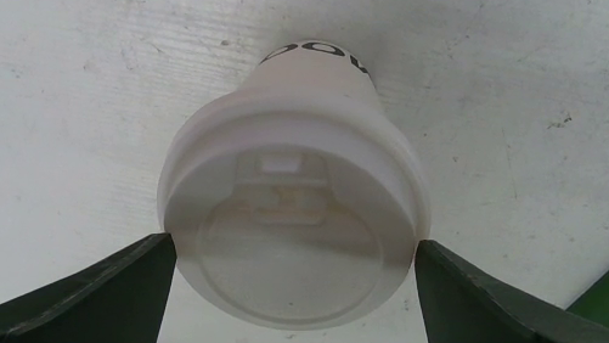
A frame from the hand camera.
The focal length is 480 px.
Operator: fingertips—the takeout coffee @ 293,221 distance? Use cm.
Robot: About 0.9 cm straight-line.
